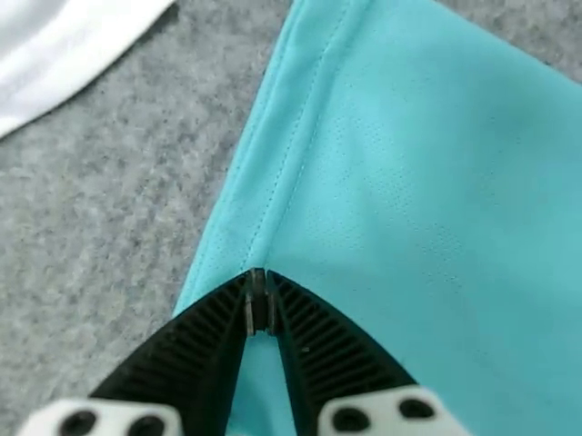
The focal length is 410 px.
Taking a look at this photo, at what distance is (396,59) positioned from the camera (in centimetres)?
13.1

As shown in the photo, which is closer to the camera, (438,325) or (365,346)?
(365,346)

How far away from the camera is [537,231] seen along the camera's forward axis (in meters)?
0.137

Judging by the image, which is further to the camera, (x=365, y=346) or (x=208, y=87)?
(x=208, y=87)

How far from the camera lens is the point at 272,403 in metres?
0.134

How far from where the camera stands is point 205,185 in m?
0.133

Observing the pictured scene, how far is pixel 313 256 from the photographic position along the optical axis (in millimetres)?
134

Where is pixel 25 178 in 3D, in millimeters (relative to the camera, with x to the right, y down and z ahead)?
(-78, -11, 128)

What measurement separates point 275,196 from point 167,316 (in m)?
0.053

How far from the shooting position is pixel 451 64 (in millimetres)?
133

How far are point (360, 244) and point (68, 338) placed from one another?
99mm

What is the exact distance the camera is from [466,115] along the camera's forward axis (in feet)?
0.438

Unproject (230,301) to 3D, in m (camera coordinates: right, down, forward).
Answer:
(-0.013, 0.024, 0.112)

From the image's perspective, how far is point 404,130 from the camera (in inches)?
5.21

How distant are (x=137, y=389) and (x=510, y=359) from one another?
0.121 m

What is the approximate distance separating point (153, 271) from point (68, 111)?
2.19 inches

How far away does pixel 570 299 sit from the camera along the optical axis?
13.8 centimetres

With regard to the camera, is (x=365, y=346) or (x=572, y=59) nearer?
(x=365, y=346)

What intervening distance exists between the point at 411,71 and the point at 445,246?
58 mm

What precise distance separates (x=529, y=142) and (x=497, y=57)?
0.029m

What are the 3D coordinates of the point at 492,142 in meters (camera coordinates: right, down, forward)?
(0.069, -0.023, 0.135)
